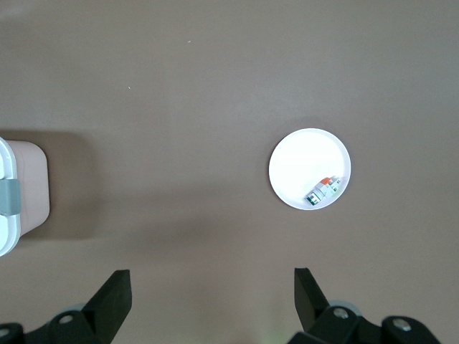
100 mm wide hole, the small white plate seen at column 310, row 155 pass or not
True or false?
False.
please estimate depth for the small white plate seen at column 310, row 155
628 mm.
